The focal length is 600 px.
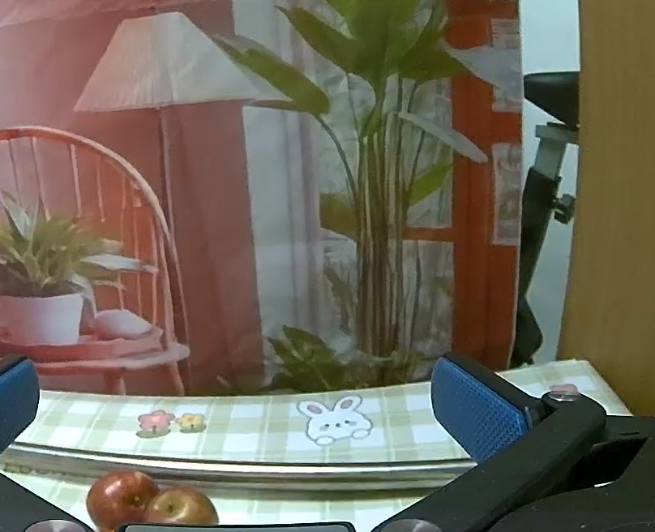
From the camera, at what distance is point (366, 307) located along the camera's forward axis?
0.878 metres

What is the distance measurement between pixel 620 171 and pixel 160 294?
0.628 m

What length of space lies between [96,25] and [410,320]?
0.597m

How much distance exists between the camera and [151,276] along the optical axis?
0.836 m

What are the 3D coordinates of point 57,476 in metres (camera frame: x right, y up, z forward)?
(-0.267, -0.220, 0.551)

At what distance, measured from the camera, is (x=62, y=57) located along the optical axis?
706 mm

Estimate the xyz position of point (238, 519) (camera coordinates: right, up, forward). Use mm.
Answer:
(-74, -229, 513)

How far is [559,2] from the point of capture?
1181mm

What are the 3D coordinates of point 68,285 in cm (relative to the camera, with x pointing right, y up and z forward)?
(-37.2, -3.1, 82.7)

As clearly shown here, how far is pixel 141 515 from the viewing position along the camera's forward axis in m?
0.467

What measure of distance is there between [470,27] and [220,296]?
0.507 meters

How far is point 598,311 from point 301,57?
485mm

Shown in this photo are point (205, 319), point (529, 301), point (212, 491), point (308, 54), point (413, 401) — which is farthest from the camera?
point (529, 301)

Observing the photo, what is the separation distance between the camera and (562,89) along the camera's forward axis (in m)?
0.955

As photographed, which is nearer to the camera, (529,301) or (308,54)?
(308,54)

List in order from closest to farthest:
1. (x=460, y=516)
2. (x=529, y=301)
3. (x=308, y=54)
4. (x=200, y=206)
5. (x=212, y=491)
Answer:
(x=460, y=516) < (x=212, y=491) < (x=308, y=54) < (x=200, y=206) < (x=529, y=301)

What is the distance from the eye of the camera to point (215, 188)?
79.6cm

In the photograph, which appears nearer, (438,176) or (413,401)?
(413,401)

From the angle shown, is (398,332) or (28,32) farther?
(398,332)

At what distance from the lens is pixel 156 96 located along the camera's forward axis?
2.429 ft

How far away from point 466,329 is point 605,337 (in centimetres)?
24.9

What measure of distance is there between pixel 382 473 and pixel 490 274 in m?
0.423

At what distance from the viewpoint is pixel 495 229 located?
33.46 inches
